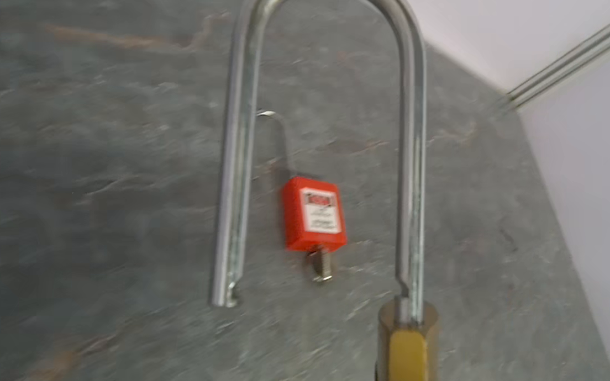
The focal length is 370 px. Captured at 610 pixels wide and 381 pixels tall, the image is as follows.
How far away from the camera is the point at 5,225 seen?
200 millimetres

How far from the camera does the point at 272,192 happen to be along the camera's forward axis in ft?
0.92

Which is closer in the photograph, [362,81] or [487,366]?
[487,366]

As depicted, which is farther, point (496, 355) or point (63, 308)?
point (496, 355)

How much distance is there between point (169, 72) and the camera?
277 millimetres

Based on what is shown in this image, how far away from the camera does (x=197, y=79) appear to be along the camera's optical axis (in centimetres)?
28.7

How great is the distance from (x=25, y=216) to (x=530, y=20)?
2.208 ft

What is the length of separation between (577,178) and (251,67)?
2.452ft

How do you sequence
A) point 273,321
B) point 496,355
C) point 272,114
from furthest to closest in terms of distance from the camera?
point 496,355 → point 272,114 → point 273,321

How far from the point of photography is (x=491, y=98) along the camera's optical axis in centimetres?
61.6

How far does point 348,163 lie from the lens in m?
0.34

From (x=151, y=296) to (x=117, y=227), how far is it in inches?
1.49

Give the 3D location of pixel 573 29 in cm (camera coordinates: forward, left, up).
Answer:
(58.5, -48.2, 27.5)

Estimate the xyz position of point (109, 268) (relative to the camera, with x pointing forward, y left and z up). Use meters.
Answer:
(0.212, 0.092, -0.036)

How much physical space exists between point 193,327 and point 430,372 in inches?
6.66

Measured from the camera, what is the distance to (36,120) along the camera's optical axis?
22.5 centimetres

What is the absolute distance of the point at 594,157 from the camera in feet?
1.94

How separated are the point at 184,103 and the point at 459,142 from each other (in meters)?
0.35

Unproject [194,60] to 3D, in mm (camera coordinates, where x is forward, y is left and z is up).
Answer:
(292, 72, 85)

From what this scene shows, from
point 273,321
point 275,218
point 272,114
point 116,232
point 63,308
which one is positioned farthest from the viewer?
point 272,114

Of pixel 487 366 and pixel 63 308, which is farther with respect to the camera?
pixel 487 366

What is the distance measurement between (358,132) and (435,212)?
11.8 centimetres

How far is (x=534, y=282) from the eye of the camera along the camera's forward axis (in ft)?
1.47
